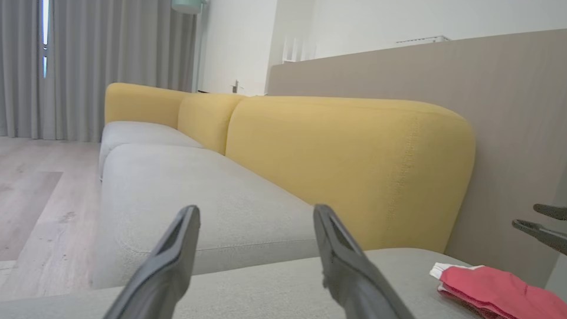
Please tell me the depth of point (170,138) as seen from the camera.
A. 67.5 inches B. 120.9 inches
A
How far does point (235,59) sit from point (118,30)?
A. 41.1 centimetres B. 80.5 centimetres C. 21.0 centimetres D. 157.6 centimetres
D
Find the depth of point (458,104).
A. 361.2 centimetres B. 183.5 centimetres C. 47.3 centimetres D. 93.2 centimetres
D
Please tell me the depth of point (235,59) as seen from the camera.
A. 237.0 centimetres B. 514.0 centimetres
A
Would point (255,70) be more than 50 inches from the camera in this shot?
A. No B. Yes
B
